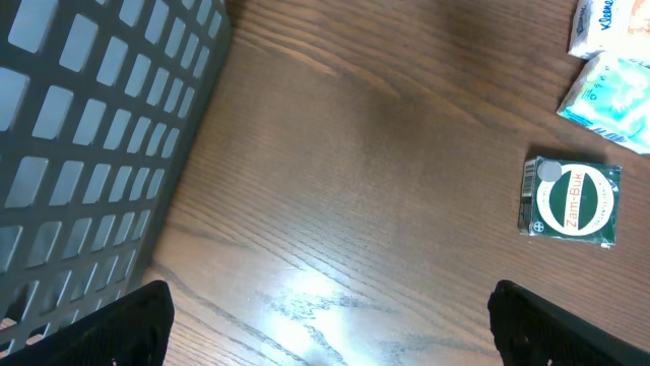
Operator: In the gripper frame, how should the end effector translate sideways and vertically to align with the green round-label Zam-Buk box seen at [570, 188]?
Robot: 0.191 metres to the right, then 0.044 metres down
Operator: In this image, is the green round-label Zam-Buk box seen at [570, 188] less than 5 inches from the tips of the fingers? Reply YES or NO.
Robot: NO
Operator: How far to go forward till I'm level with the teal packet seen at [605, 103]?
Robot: 0.185 metres
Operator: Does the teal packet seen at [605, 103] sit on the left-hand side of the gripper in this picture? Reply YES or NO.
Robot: NO
